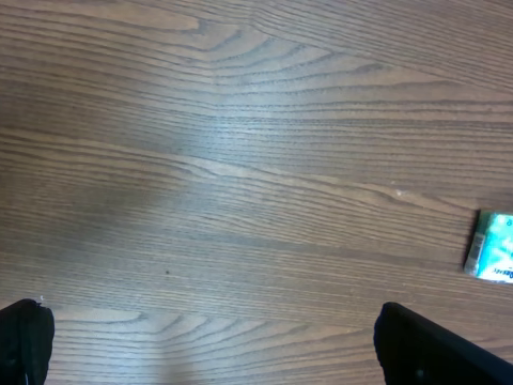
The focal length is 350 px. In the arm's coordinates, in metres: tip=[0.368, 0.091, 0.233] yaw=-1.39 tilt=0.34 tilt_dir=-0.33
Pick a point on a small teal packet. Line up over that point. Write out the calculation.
Small teal packet: at (502, 255)
Spot straight below the gripper: (166, 187)
Offset right in the image: about 0.359 m
Offset up in the image: about -0.074 m
Image right, in the arm's axes = (cos(yaw), sin(yaw)) = (cos(-1.39), sin(-1.39)) = (0.180, -0.984)
Image up, in the arm's axes = (-sin(yaw), cos(yaw)) = (0.984, 0.180)
Move = offset right * image right + offset up * image up = 0.359 * (0.180, -0.984) + (-0.074) * (0.984, 0.180) = (-0.008, -0.367) m
New position = tip + move = (0.368, 0.091) + (-0.008, -0.367) = (0.360, -0.276) m
Length of the move = sqrt((-0.008)^2 + (-0.367)^2) = 0.367 m
Already lined up (within 0.02 m)? 0.367 >= 0.02, so no
